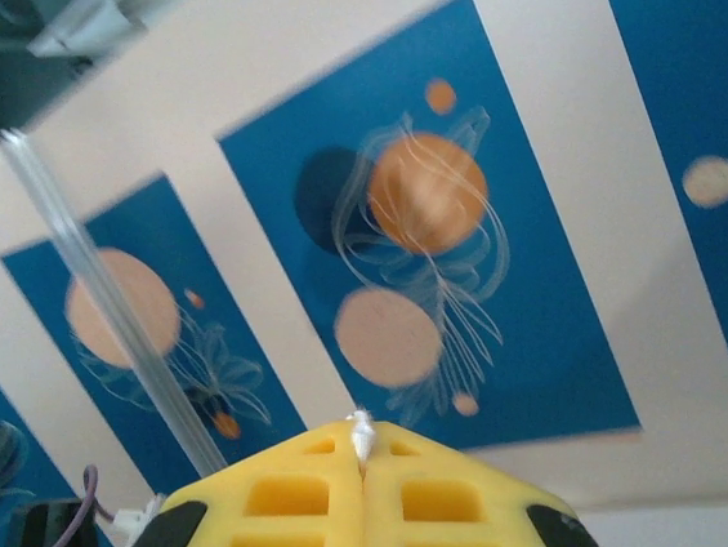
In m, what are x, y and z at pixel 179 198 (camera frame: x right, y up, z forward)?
(-0.305, 0.125, 0.830)

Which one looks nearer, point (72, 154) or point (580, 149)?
point (580, 149)

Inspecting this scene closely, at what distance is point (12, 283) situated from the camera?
33.17 inches

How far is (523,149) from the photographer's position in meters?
0.608

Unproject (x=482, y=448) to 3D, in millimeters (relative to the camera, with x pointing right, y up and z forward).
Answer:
(185, -273, 795)

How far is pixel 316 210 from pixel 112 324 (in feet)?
1.641

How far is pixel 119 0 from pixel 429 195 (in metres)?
3.005

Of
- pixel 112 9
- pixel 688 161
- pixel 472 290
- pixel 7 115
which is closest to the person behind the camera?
pixel 688 161

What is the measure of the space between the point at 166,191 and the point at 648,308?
2.412 feet

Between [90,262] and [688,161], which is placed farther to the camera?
[90,262]

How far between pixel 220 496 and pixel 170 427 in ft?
3.455

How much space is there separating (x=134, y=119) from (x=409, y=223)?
47.7 cm

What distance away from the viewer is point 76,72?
12.322 feet

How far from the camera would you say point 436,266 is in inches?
28.05

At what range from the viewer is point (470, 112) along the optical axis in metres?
0.614

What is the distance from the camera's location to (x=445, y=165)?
651 millimetres

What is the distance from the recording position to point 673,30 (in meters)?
0.511

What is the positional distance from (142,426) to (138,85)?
24.36 inches

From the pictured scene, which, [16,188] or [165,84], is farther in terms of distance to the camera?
[16,188]

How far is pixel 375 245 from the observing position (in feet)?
2.407

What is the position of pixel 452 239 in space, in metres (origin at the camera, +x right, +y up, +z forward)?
(0.120, 0.046, 0.687)

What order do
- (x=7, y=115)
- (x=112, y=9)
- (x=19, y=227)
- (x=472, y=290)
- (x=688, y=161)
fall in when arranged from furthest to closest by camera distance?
(x=7, y=115), (x=112, y=9), (x=19, y=227), (x=472, y=290), (x=688, y=161)

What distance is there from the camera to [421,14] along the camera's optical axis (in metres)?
0.591
